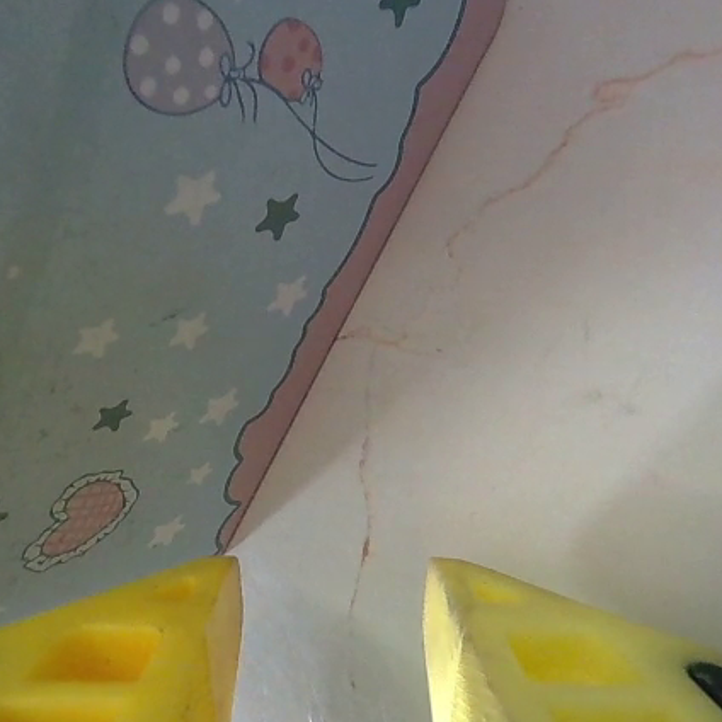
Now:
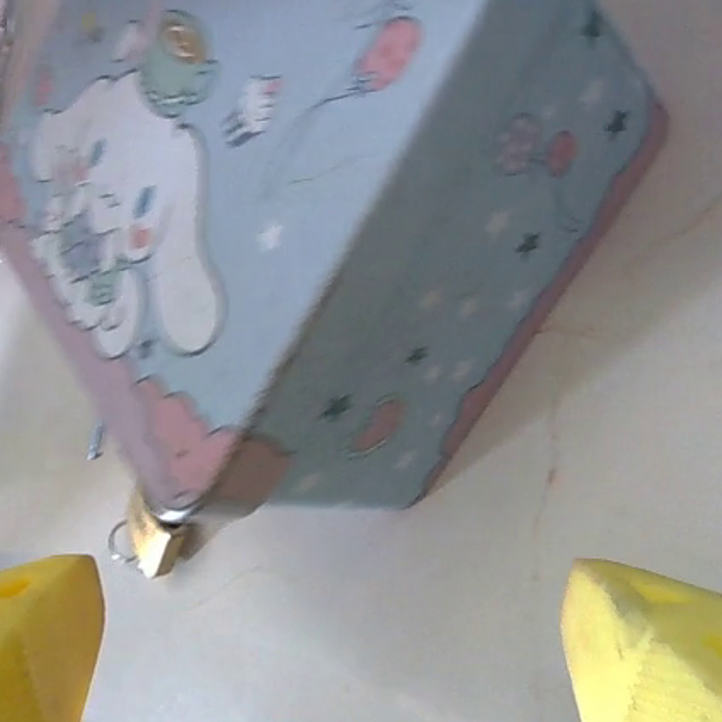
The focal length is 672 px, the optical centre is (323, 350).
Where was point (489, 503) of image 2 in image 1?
[299, 567]
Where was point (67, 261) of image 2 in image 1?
out of view
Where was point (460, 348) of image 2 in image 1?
[202, 382]
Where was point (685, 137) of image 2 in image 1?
[533, 6]
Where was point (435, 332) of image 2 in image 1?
[134, 379]
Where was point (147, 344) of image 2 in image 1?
out of view
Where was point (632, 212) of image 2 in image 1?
[461, 136]
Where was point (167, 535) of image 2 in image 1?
out of view
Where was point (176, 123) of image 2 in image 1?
out of view
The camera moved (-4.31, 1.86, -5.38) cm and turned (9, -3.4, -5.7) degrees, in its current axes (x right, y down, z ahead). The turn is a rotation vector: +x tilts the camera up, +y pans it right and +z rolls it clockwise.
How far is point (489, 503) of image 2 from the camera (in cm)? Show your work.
Match in image 1: (299, 567)
Lens distortion: small
Without the rotation = (299, 567) rotated by (-9, 3.4, 5.7) degrees = (310, 689)
Disparity in y = 689 - 503 = 186 px
Pixels from centre = 689 - 350 = 339 px
Depth = (focal length * move down - pixels from centre * move ahead) / disparity = (672 * 1.86 - 339 * (-5.38)) / 186 = (1249.92 - (-1823.82)) / 186 = 3073.74 / 186 = 16.5 cm
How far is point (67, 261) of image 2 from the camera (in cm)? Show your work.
Match in image 1: out of view, so can't triangulate
Depth ~ 18.1 cm
